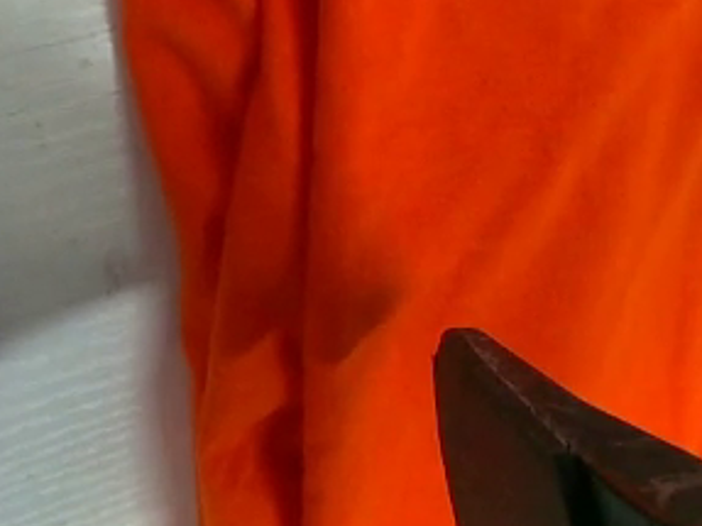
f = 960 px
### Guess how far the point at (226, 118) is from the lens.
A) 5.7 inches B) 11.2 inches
A

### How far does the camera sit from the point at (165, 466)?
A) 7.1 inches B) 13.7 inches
A

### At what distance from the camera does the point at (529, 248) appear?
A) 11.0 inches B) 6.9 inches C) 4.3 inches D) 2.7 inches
B

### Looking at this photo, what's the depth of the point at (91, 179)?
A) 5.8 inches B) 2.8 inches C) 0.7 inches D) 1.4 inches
A

